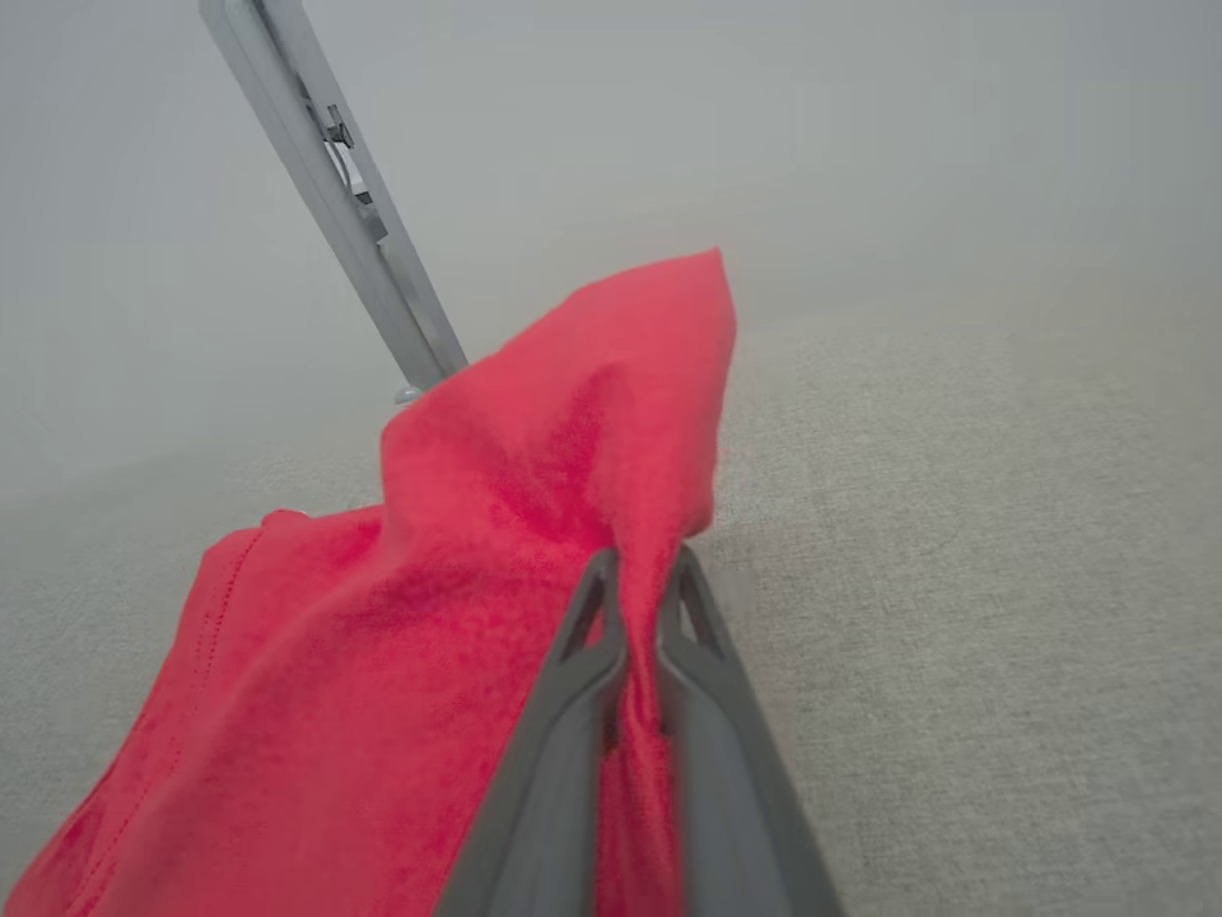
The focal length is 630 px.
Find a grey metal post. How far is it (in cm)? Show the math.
Position in the image: (397, 275)
Edge pixels: (305, 199), (373, 163)
Span in the image = √((373 − 305)² + (199 − 163)²) = 77 px
Actual span ≈ 7.1 cm
Distance from the camera = focal length × actual span ÷ span in the image = 630 × 7.1 ÷ 77 = 58.1 cm
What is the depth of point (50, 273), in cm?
60.0
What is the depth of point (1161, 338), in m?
0.258
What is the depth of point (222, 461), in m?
0.377
